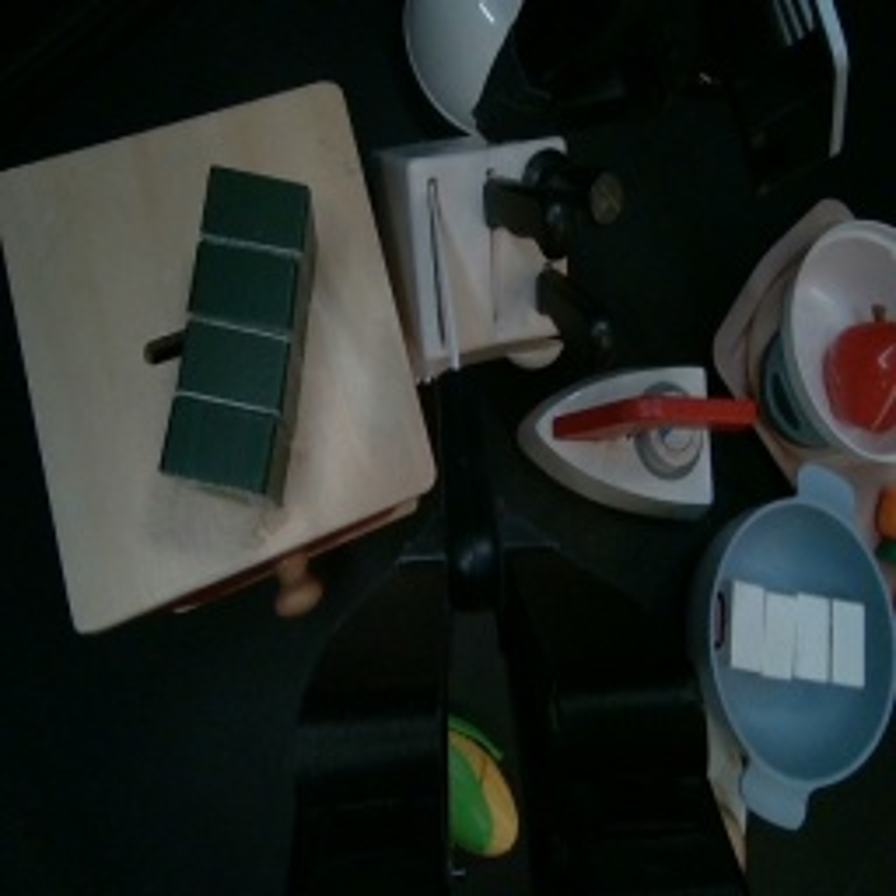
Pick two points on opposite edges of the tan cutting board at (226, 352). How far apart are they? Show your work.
Real span ≈ 14.0 cm
Endpoints: (32, 401), (392, 311)
Apparent span = √((392 - 32)² + (401 - 311)²) = 371 px
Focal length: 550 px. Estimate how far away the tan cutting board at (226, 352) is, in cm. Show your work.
Distance from the camera = focal length × real span / apparent span = 550 × 14.0 / 371 = 20.8 cm
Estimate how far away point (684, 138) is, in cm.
38.2
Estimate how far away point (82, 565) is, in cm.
20.3
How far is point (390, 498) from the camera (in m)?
0.22
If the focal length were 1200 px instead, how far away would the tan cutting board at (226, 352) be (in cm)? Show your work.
Distance from the camera = focal length × real span / apparent span = 1200 × 14.0 / 371 = 45.3 cm
